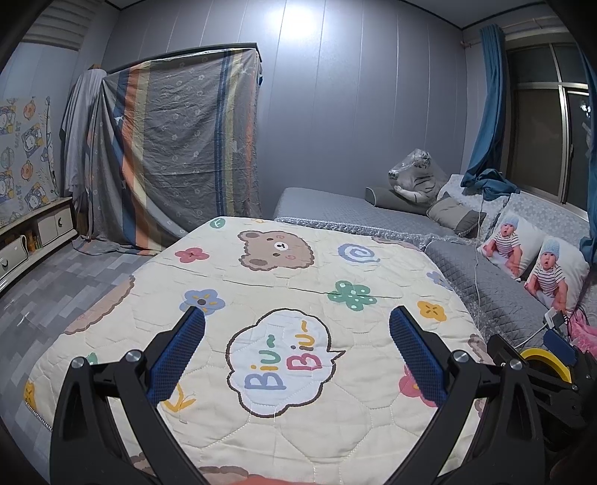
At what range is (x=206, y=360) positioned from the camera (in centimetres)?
24.7

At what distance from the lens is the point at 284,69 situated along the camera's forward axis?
65.87 inches

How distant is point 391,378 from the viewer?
24.5 centimetres

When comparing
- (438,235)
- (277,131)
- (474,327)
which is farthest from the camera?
(277,131)

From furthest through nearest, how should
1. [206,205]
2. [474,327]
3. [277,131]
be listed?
[277,131], [206,205], [474,327]

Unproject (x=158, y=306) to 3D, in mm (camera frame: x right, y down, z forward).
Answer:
(-235, 108, 322)

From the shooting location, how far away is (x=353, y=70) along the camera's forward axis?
168.1 centimetres

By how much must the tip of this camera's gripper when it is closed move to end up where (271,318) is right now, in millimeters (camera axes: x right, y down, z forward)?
(-42, 86, 217)

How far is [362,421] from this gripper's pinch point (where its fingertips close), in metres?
0.185

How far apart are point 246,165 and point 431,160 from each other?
1655mm

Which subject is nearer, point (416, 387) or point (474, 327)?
point (416, 387)

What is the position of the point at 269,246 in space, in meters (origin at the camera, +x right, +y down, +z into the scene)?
(-0.076, 0.009, 0.594)

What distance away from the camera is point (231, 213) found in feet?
5.358

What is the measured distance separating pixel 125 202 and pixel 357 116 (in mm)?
2215

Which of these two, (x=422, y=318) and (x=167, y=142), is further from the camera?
(x=167, y=142)

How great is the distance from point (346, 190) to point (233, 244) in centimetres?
176.2

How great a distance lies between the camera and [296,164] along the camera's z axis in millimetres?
2043

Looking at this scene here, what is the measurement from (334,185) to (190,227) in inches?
52.92

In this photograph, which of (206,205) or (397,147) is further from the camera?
(397,147)

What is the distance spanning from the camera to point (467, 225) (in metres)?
1.397

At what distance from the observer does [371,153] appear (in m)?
2.000

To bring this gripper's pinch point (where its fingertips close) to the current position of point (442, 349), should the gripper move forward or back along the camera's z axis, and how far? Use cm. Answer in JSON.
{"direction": "back", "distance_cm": 6.1}

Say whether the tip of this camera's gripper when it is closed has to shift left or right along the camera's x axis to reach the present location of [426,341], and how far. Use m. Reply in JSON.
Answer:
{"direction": "right", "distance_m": 0.052}

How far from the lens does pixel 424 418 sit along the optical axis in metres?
0.177

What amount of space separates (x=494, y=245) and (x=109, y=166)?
292.8cm

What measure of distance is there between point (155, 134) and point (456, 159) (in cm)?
294.8

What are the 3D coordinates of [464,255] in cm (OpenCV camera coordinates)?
(93.2, 7.4, 104.2)
